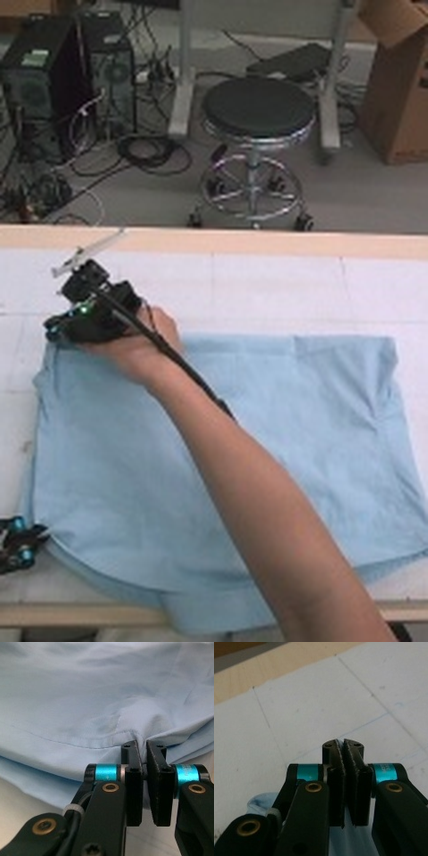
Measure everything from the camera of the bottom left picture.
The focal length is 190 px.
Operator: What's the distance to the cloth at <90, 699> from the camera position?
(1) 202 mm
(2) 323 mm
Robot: 1
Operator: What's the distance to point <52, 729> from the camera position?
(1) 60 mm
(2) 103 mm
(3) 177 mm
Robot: 3
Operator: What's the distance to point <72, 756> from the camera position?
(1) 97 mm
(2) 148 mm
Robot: 2
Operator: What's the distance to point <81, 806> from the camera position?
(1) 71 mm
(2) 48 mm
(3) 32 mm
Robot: 1
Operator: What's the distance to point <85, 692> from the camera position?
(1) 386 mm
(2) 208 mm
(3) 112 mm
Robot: 2
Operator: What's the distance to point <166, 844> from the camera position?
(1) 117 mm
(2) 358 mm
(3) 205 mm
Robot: 1
